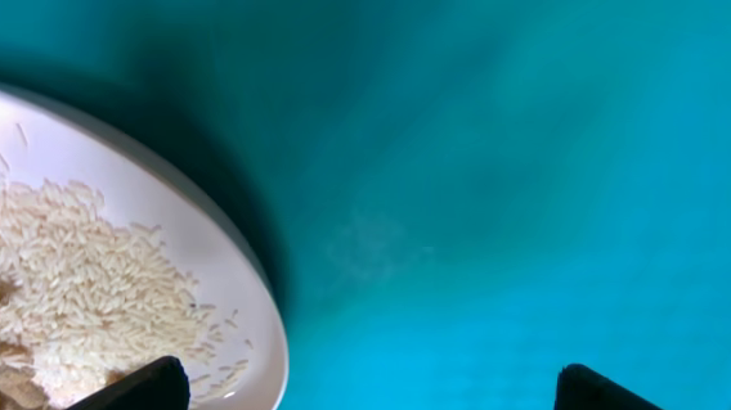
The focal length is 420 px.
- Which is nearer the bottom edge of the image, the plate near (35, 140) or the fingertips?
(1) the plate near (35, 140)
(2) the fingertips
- (2)
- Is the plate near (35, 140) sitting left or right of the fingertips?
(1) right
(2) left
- (2)
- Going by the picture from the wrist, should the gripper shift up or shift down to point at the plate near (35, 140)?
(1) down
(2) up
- (2)
